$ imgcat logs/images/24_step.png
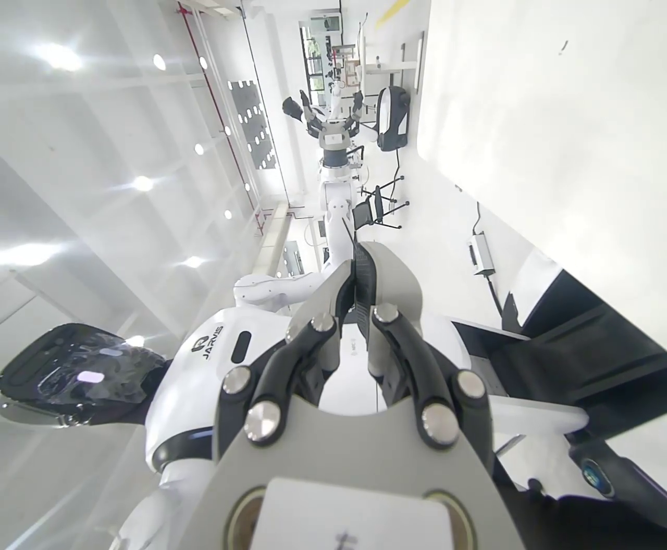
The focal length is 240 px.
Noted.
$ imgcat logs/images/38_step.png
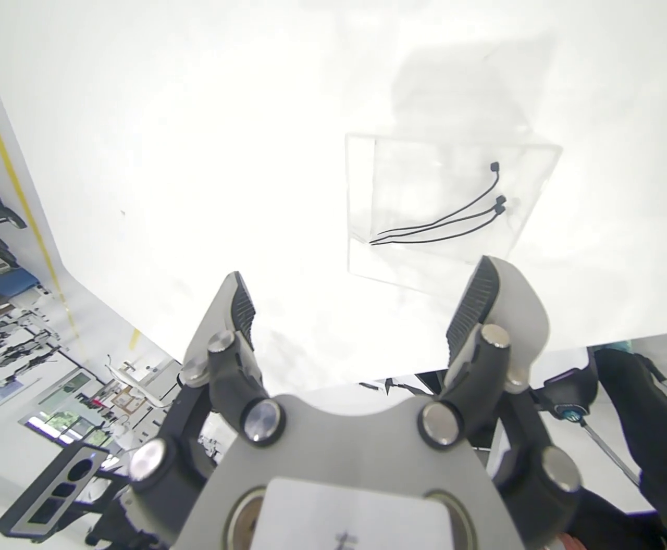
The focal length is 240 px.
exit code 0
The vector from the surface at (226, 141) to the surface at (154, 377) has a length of 304cm.
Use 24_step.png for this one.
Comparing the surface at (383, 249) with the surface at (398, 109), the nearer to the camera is the surface at (383, 249).
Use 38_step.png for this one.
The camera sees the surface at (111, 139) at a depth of 25cm.
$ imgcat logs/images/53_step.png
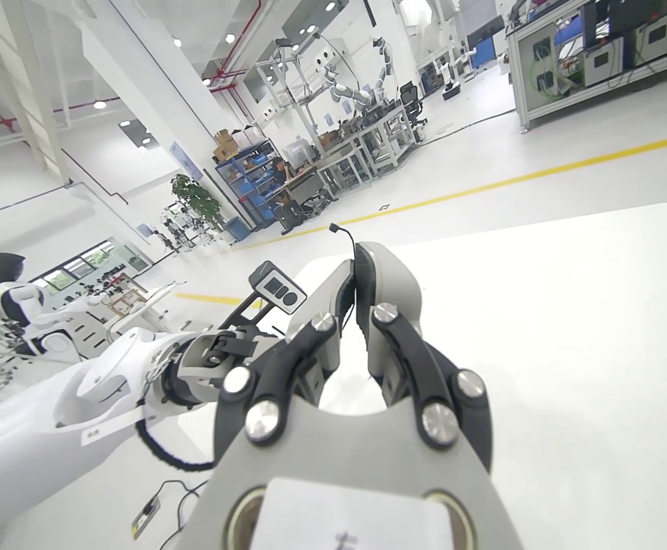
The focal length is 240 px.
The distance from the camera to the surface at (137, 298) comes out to 222cm.
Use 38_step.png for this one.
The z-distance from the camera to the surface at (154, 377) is 226cm.
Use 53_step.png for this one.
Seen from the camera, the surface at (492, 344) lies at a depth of 33cm.
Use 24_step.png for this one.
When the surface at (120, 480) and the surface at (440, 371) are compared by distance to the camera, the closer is the surface at (440, 371).
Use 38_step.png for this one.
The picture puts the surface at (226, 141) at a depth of 19cm.
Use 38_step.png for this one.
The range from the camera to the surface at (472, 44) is 11cm.
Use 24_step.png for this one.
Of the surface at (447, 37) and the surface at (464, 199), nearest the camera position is the surface at (447, 37).
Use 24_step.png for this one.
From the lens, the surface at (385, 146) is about 296cm away.
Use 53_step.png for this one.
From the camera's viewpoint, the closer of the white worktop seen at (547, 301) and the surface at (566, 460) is the surface at (566, 460).
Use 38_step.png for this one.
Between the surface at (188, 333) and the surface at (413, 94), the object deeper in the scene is the surface at (188, 333).
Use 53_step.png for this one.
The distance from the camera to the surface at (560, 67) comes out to 228cm.
